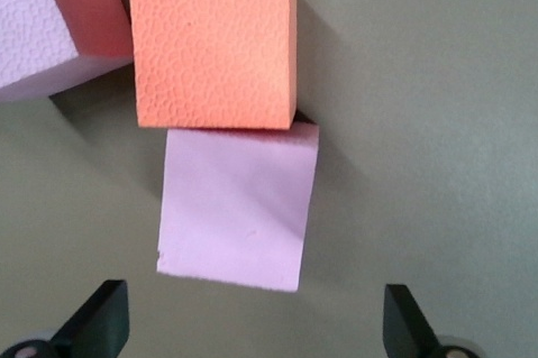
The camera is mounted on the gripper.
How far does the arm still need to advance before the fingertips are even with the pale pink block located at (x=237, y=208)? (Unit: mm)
15 millimeters

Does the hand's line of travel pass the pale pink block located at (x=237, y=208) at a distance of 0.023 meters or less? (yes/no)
No

